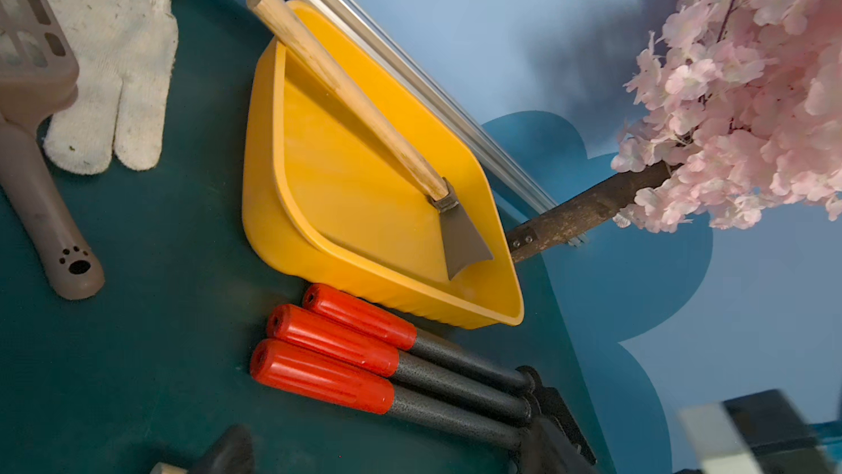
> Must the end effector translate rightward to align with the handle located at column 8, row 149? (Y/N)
N
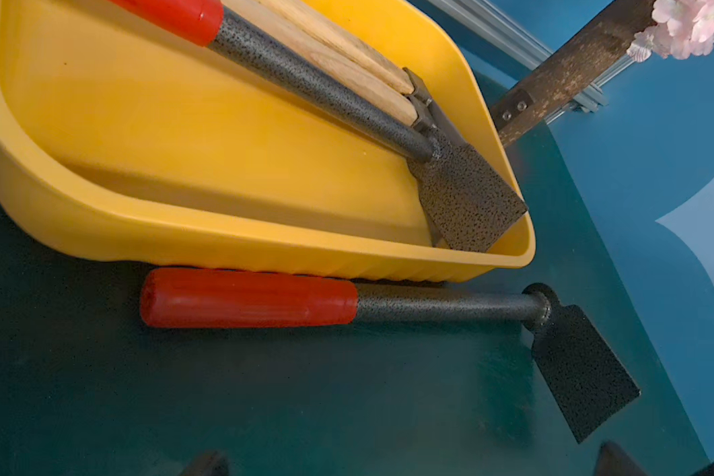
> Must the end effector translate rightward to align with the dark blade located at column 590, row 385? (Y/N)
Y
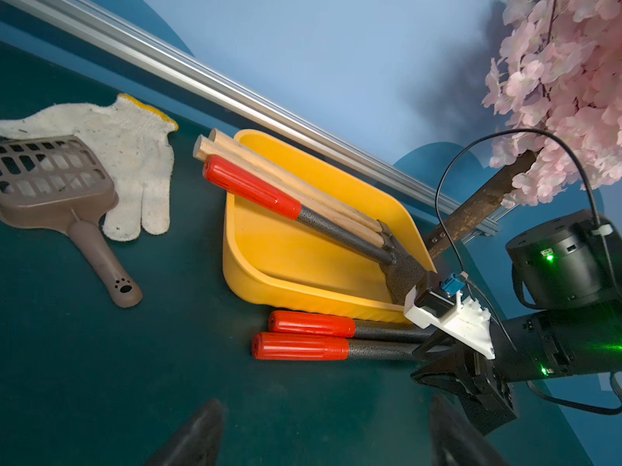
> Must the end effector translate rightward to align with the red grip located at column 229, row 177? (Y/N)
N
